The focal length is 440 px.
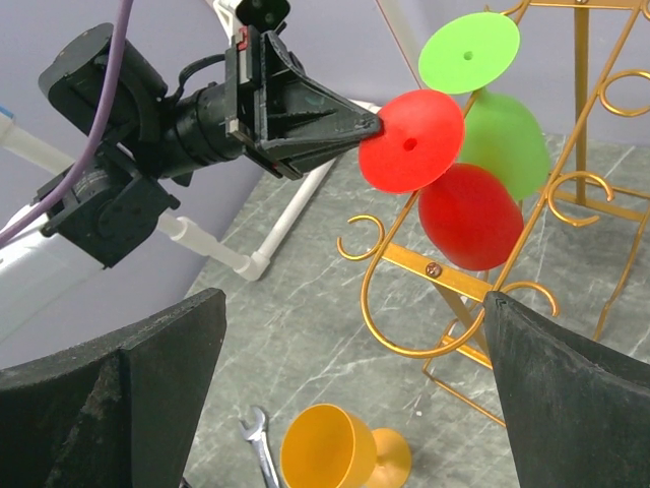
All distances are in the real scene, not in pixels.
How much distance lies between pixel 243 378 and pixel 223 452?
108 mm

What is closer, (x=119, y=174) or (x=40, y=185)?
(x=119, y=174)

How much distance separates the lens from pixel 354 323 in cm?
65.8

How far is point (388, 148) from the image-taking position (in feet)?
0.95

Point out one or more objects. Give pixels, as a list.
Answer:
- gold rack (581, 102)

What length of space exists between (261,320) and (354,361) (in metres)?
0.20

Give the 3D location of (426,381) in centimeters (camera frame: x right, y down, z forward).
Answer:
(13.2, 18.0, 56.5)

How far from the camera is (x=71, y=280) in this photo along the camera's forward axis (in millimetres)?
365

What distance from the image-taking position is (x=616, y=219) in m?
0.53

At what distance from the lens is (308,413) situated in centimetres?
45.0

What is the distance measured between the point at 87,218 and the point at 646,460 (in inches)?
14.53

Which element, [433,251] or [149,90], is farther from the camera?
[433,251]

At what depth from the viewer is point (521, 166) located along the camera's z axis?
0.38 m

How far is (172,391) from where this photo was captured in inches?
4.48

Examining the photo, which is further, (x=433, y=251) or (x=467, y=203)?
(x=433, y=251)

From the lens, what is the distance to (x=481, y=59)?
0.31m

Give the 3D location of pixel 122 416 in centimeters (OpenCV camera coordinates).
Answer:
(-4.1, 3.5, 9.3)

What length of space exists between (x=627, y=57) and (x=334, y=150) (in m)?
0.40
